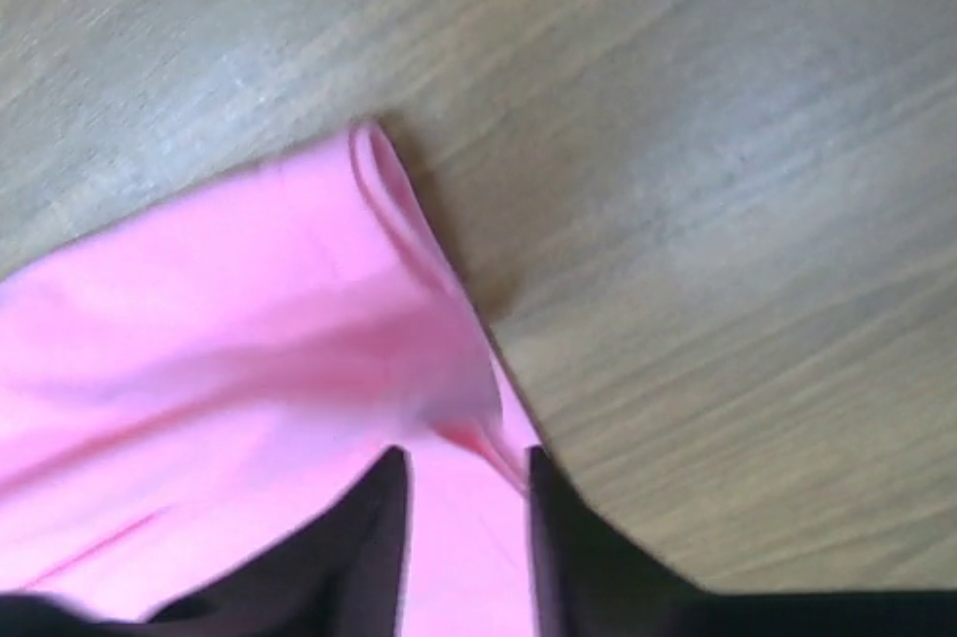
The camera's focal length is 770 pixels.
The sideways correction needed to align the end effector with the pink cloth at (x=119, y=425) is 102 millimetres left.
